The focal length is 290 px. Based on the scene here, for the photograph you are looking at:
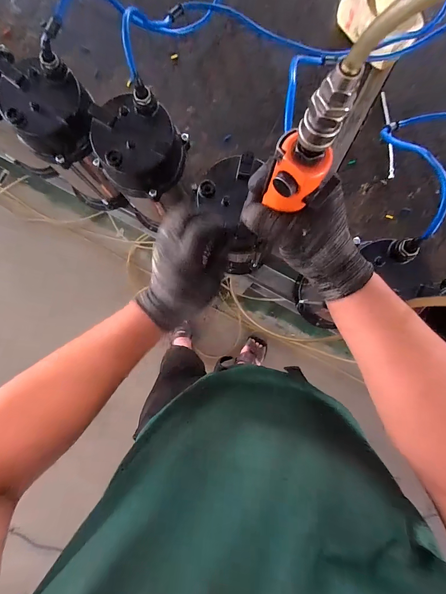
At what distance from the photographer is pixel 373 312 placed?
276 millimetres

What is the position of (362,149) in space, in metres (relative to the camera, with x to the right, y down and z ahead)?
(0.302, -0.321, 0.634)

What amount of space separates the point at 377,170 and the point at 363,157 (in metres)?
0.040

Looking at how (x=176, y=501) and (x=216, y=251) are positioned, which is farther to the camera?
(x=216, y=251)

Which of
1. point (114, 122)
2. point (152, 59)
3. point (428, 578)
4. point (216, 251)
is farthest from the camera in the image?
point (152, 59)

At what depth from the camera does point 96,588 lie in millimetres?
170

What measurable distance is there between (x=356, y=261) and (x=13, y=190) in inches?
65.04

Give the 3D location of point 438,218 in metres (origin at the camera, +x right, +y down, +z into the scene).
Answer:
(0.235, -0.085, 0.319)

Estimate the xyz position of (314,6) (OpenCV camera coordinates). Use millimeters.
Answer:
(201, -639, 642)

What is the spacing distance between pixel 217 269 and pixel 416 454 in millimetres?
278

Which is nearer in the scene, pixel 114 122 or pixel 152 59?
pixel 114 122

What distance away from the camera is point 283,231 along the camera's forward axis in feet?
0.845

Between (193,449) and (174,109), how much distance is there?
0.666 m

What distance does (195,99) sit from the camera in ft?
2.118

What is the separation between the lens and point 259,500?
23.1 cm

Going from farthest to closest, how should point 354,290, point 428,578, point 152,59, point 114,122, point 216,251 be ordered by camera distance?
1. point 152,59
2. point 114,122
3. point 216,251
4. point 354,290
5. point 428,578

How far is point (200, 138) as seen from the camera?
649 mm

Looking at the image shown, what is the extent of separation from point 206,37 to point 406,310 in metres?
0.724

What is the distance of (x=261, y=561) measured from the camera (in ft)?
0.636

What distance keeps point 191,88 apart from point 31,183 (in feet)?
3.713

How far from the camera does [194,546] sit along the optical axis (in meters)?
0.195

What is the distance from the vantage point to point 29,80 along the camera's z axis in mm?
385

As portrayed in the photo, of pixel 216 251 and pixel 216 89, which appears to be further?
pixel 216 89
